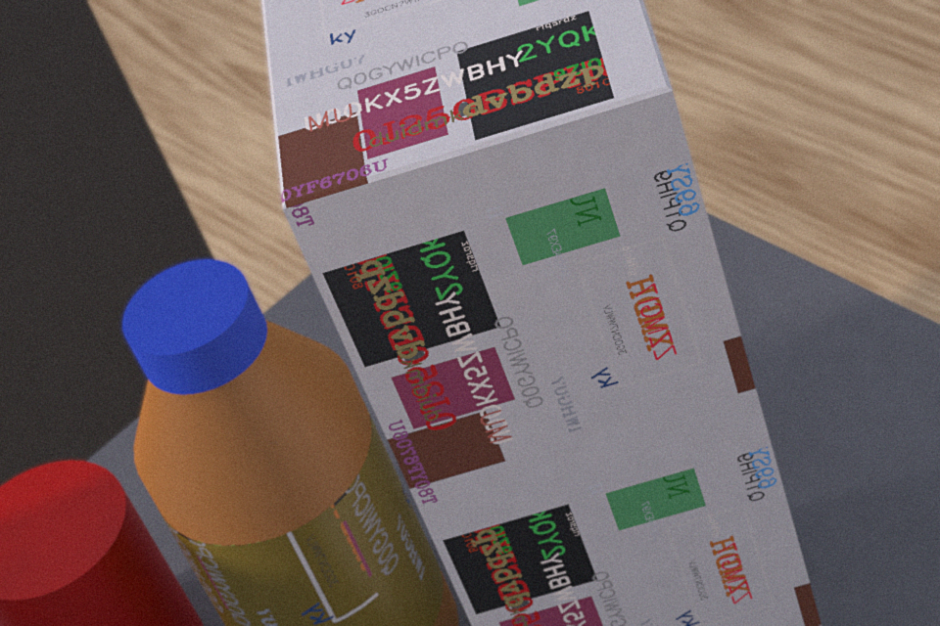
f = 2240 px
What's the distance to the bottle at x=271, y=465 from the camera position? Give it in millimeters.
Looks like 507 millimeters.
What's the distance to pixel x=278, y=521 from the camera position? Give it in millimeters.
Looks like 514 millimeters.
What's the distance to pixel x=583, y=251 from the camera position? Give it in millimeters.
Looks like 414 millimeters.
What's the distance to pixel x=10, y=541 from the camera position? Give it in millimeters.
Looks like 564 millimeters.
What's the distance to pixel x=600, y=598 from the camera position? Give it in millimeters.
Looks like 481 millimeters.
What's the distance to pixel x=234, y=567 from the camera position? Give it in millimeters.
Looks like 525 millimeters.
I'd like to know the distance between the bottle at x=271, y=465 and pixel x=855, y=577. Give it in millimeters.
About 153 millimeters, straight-line.
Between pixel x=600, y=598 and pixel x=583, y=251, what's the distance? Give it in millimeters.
About 99 millimeters apart.
